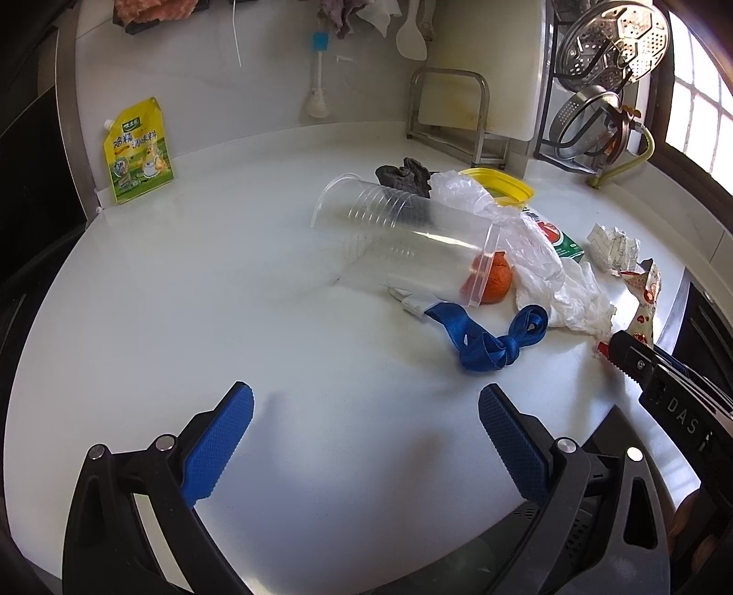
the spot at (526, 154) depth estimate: 0.379 m
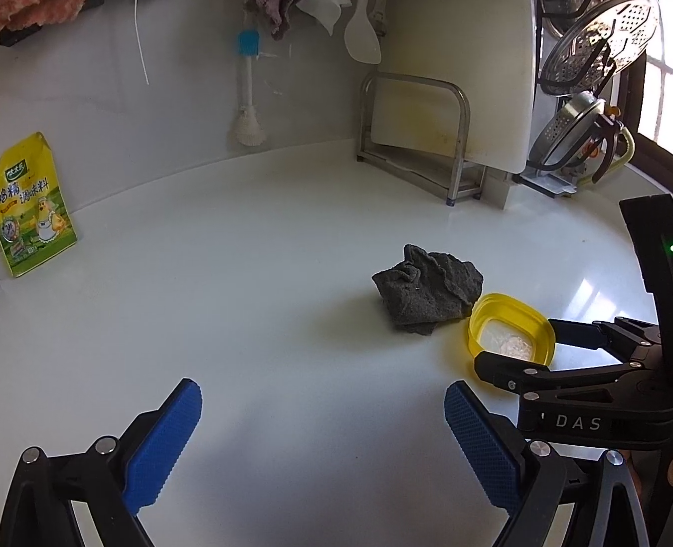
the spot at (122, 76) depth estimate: 0.262 m
